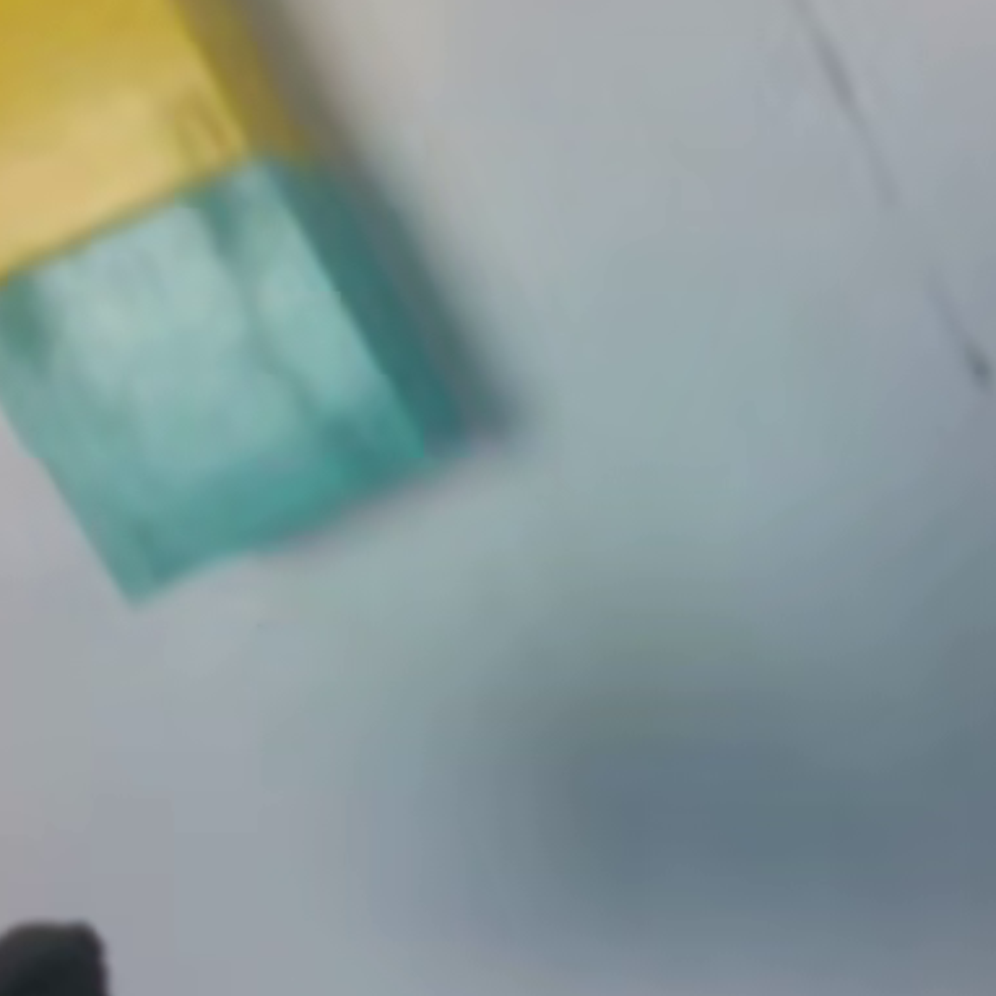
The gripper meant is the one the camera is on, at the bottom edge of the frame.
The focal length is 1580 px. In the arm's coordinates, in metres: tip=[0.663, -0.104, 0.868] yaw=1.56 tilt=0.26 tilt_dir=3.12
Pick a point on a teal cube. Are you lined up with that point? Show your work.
Teal cube: pixel (217, 375)
Spot straight below the gripper: (589, 710)
Gap right in the picture: about -0.042 m
Gap up in the picture: about 0.045 m
Picture right, in the arm's axes = (cos(yaw), sin(yaw)) = (cos(1.56), sin(1.56)) = (0.011, 1.000)
Picture up, in the arm's axes = (-sin(yaw), cos(yaw)) = (-1.000, 0.011)
Move = gap right * picture right + gap up * picture up = -0.042 * (0.011, 1.000) + 0.045 * (-1.000, 0.011) = (-0.045, -0.042) m
New position = tip + move = (0.663, -0.104) + (-0.045, -0.042) = (0.618, -0.146) m
Length of the move = sqrt((-0.045)^2 + (-0.042)^2) = 0.062 m
Lined up (within 0.02 m)? 0.062 >= 0.02, so no
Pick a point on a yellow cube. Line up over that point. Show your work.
Yellow cube: pixel (14, 102)
Spot straight below the gripper: (589, 710)
Gap right in the picture: about -0.061 m
Gap up in the picture: about 0.072 m
Picture right, in the arm's axes = (cos(yaw), sin(yaw)) = (cos(1.56), sin(1.56)) = (0.011, 1.000)
Picture up, in the arm's axes = (-sin(yaw), cos(yaw)) = (-1.000, 0.011)
Move = gap right * picture right + gap up * picture up = -0.061 * (0.011, 1.000) + 0.072 * (-1.000, 0.011) = (-0.073, -0.060) m
New position = tip + move = (0.663, -0.104) + (-0.073, -0.060) = (0.590, -0.164) m
Length of the move = sqrt((-0.073)^2 + (-0.060)^2) = 0.094 m
Lined up before moving (within 0.02 m)? 0.094 >= 0.02, so no
